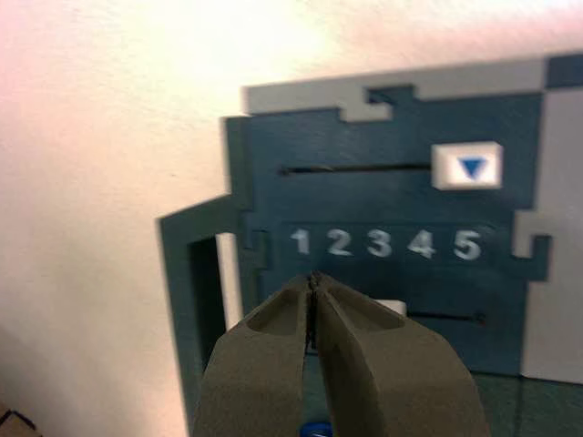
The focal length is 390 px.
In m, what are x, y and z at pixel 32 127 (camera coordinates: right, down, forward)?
(-0.195, -0.069, 0.286)

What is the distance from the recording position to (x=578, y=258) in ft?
0.414

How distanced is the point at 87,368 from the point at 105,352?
2.9cm

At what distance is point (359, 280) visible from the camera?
149 mm

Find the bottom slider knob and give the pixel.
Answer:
(393, 307)

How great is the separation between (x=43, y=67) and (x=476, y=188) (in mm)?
295

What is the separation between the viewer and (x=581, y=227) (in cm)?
12.4

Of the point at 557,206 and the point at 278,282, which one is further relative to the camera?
the point at 278,282

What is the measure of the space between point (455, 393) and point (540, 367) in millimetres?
91

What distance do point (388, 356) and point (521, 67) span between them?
3.89 inches

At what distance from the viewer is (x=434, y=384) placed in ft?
0.234

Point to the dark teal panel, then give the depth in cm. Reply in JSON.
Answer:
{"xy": [294, 195], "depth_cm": 14.8}

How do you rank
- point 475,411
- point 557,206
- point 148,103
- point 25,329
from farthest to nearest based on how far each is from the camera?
point 25,329, point 148,103, point 557,206, point 475,411

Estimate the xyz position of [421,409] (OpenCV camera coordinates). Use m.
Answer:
(0.024, 0.035, 0.070)

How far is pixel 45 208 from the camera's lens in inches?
11.83

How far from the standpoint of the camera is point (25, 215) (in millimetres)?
309

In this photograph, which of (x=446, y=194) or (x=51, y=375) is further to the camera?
(x=51, y=375)

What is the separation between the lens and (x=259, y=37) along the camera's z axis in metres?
0.222

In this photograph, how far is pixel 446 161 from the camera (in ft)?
0.387
